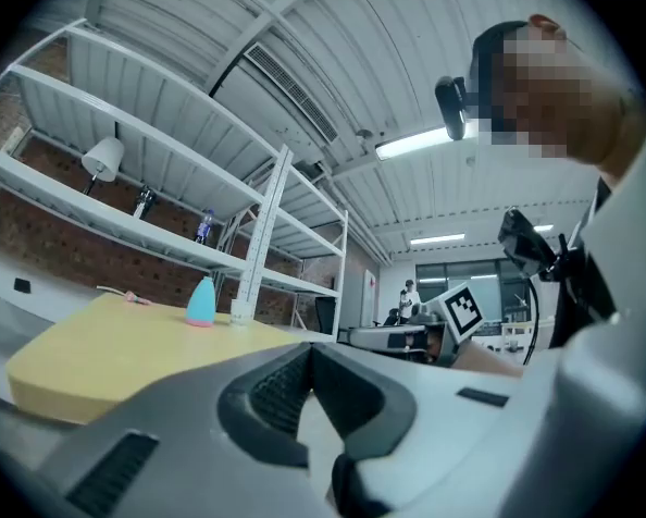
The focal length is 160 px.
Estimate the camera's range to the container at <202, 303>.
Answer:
0.38 m.
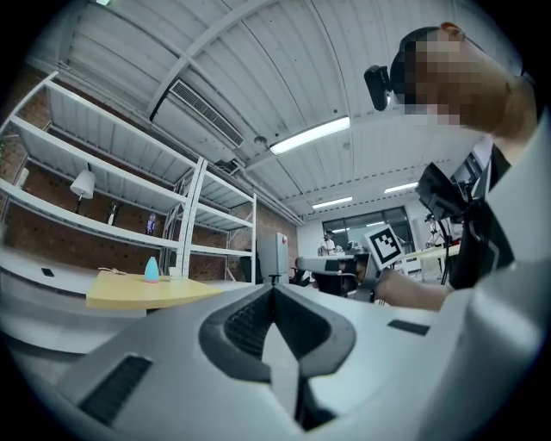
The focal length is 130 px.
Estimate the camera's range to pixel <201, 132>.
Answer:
1.45 m.
